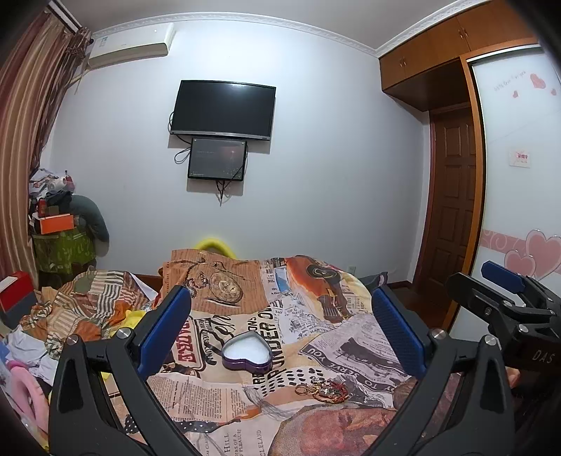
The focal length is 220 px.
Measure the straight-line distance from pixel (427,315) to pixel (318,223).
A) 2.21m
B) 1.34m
B

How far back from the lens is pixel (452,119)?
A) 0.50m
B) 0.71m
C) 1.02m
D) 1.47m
D

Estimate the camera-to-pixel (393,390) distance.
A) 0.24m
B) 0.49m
A

